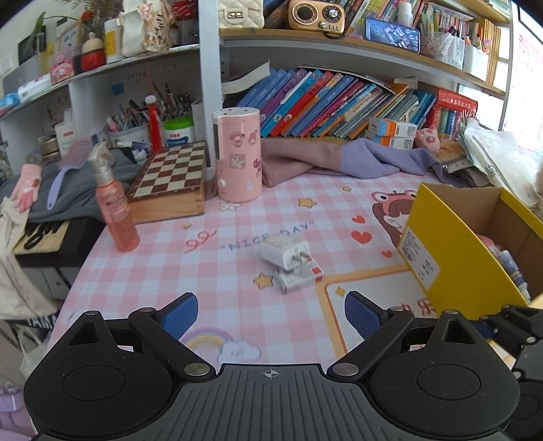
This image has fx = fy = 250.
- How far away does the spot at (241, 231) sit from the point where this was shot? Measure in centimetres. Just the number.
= 39.7
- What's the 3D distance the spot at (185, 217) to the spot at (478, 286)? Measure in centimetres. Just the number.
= 44.0
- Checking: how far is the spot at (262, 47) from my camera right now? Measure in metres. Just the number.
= 0.623
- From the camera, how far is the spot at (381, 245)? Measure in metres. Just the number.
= 0.373
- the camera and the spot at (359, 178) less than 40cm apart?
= No.
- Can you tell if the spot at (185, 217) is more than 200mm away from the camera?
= Yes.
